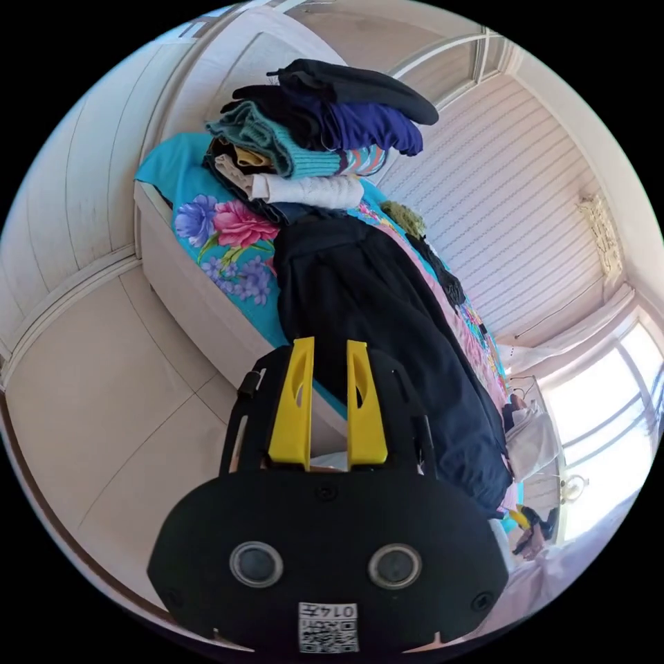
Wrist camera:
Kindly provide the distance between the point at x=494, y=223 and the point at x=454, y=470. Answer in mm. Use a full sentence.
The point at x=494, y=223 and the point at x=454, y=470 sit about 2935 mm from each other.
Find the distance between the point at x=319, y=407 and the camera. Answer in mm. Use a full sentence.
The point at x=319, y=407 is at a depth of 464 mm.
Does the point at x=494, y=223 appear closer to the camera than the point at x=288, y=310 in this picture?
no
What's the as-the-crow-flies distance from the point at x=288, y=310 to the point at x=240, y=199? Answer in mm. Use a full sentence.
Measured point to point, the point at x=288, y=310 and the point at x=240, y=199 are 346 mm apart.
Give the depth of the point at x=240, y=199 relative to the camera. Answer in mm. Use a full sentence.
Seen from the camera, the point at x=240, y=199 lies at a depth of 399 mm.
